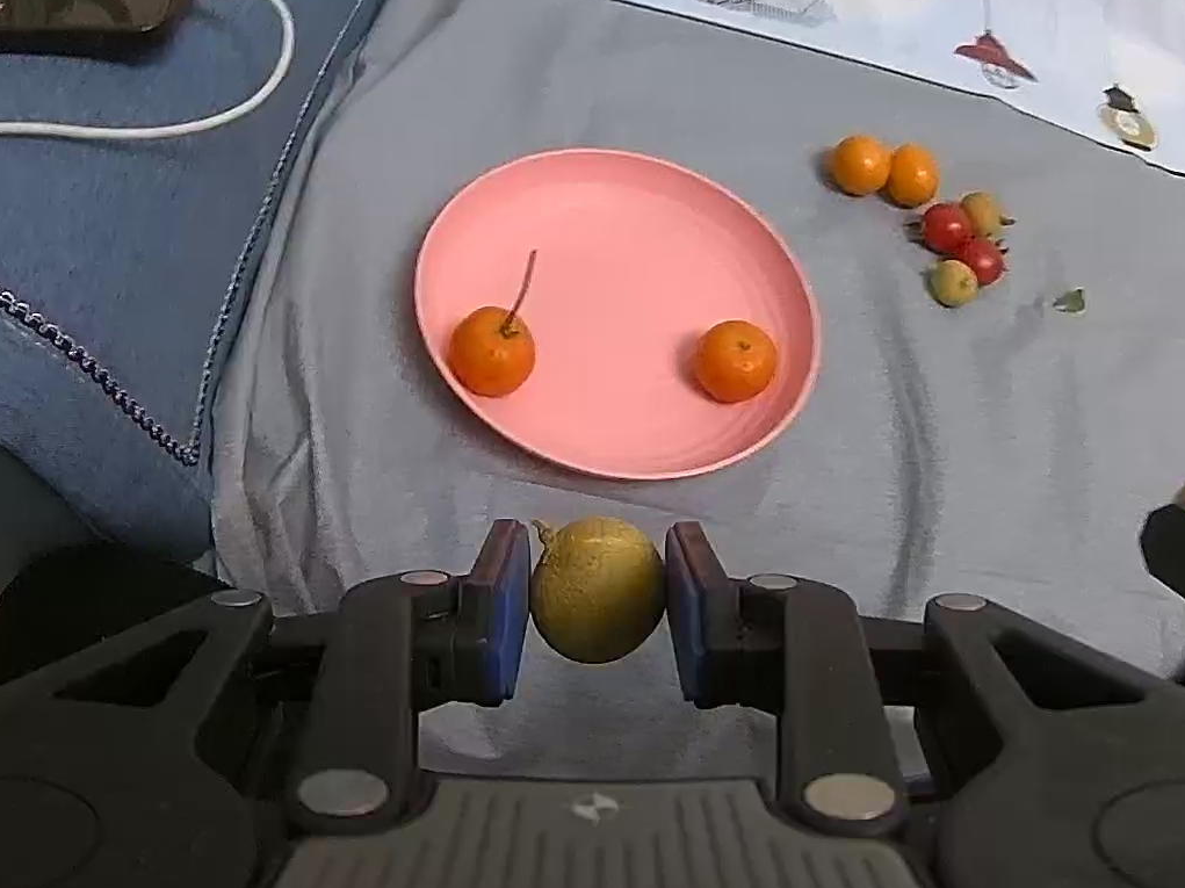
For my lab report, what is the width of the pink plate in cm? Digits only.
20
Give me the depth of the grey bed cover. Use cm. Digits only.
44
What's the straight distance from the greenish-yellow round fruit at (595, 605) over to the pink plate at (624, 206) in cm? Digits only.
36
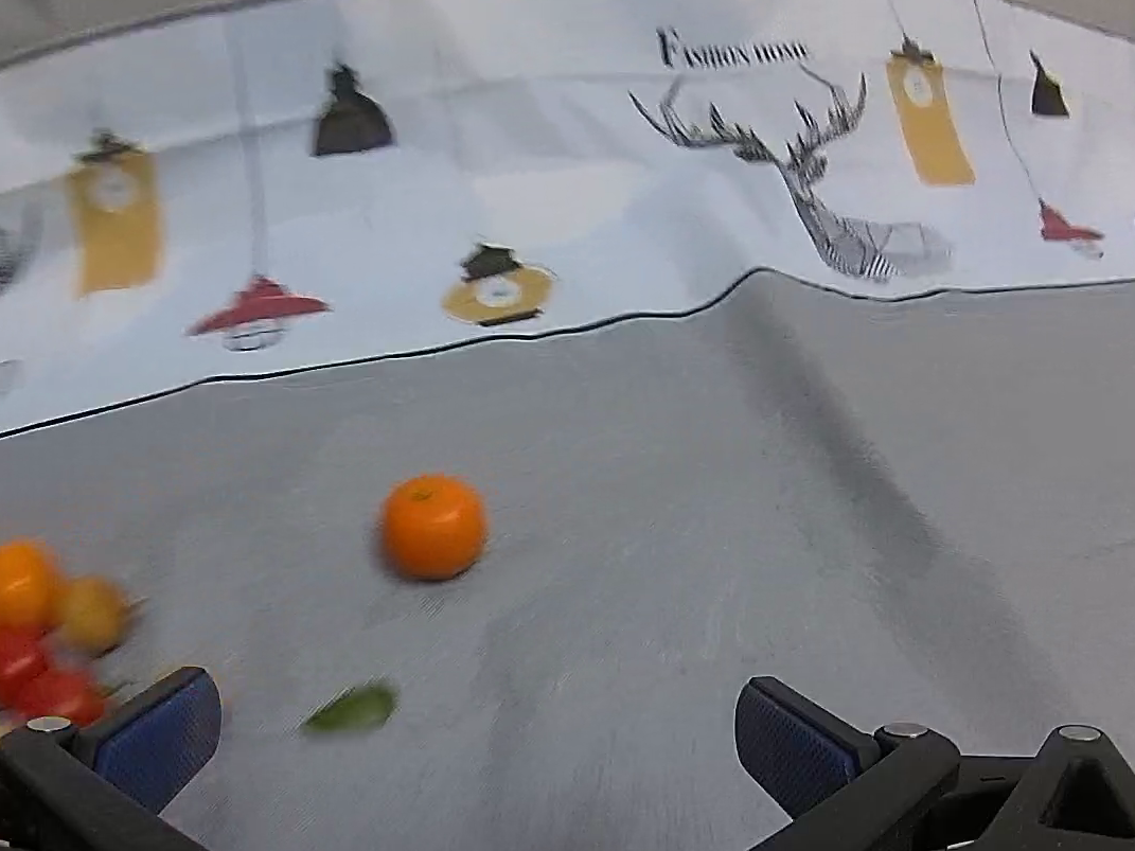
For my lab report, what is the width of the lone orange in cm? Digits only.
4
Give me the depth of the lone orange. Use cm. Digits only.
28
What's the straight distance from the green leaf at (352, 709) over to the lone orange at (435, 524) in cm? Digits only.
7
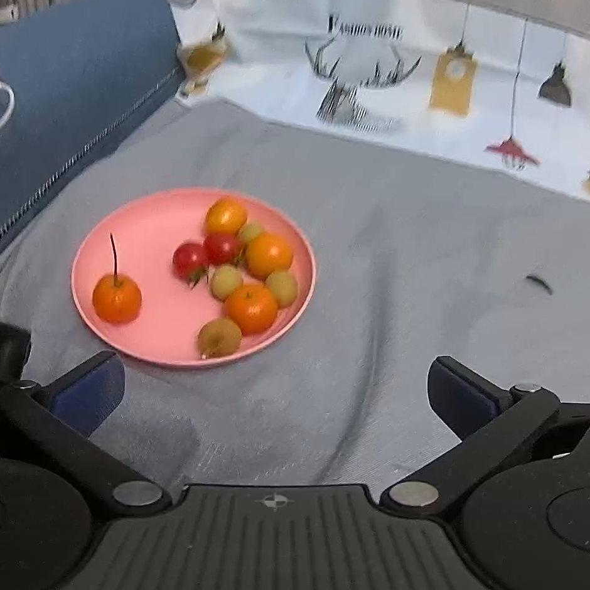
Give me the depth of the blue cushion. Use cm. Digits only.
38
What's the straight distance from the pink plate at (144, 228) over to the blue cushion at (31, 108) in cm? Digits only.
16
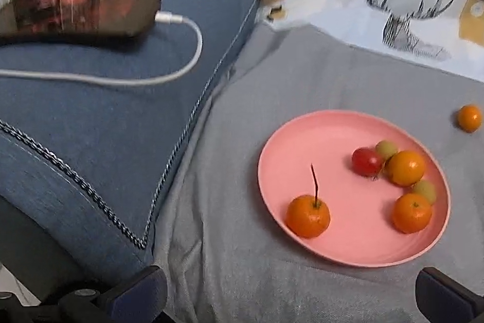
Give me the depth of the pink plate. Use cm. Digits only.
40
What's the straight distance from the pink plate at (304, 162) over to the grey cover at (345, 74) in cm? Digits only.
19
